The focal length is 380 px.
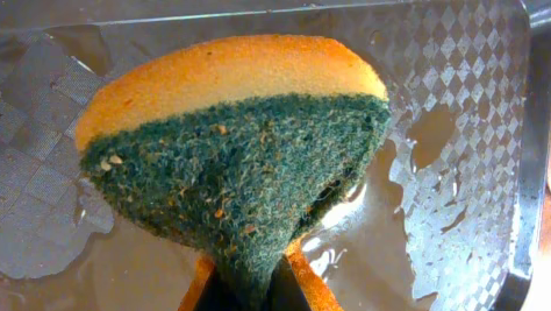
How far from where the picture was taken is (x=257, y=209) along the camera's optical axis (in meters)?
0.07

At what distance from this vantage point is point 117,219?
156 millimetres

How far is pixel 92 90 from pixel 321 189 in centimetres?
10.4

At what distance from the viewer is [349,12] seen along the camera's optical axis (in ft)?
0.65

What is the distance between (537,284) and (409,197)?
0.25 meters

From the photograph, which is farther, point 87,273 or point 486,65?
point 486,65

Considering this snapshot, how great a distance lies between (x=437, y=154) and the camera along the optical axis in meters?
0.27

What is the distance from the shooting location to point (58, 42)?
13.0 cm

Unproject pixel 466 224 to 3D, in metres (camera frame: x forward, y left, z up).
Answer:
(0.304, -0.149, -0.053)

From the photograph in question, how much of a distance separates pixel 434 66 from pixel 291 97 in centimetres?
20.6

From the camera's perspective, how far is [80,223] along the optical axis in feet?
0.49

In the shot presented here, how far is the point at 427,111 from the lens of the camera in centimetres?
25.0

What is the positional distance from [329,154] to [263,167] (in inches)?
0.59

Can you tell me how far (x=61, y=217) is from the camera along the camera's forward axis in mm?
143

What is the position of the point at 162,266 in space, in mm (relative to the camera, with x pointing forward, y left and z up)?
(172, 52, -50)

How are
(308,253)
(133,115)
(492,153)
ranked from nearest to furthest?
(133,115)
(308,253)
(492,153)

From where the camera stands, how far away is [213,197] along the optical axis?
0.231 feet

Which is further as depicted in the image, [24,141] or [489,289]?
[489,289]

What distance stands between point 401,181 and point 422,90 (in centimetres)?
6.0

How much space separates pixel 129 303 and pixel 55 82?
100mm

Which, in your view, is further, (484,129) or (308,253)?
(484,129)

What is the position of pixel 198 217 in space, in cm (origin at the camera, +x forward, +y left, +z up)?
(7.2, 1.5, -1.2)

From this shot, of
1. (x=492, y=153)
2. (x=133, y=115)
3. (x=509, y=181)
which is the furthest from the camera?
(x=509, y=181)
